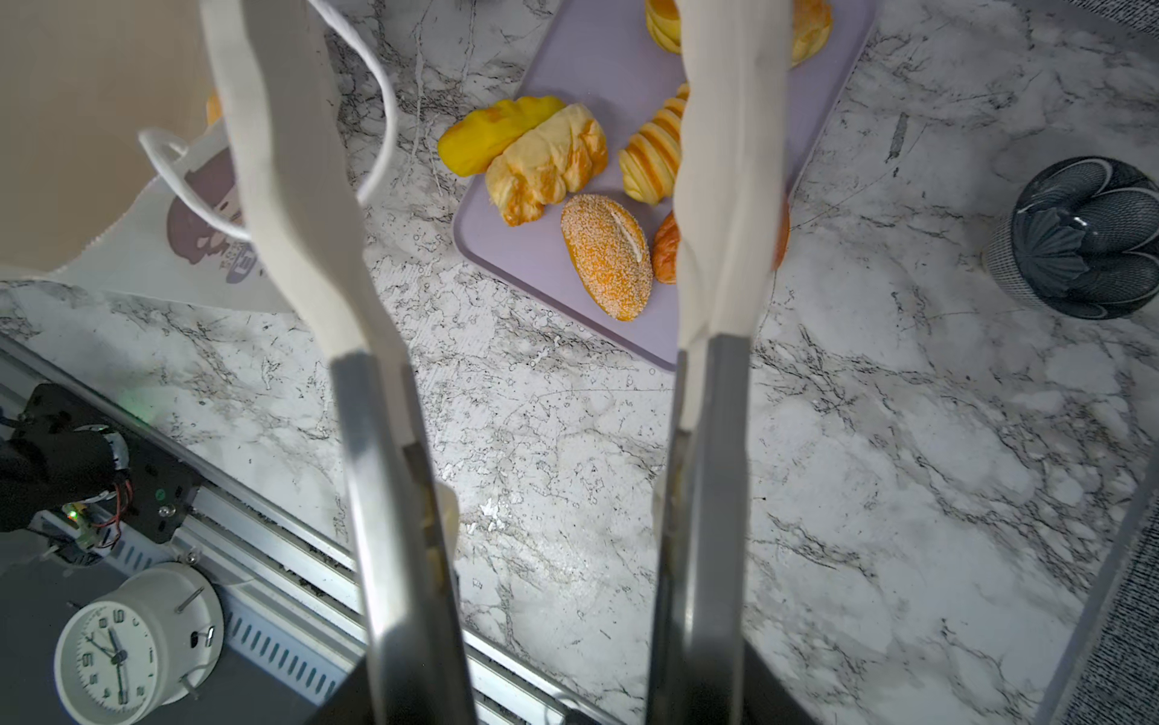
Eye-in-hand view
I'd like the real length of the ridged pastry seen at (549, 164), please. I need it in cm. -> 10.6 cm
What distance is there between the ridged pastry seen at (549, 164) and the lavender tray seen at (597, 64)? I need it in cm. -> 13.7 cm
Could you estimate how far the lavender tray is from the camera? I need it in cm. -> 39.2 cm
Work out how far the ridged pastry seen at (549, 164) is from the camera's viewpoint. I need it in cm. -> 33.5 cm
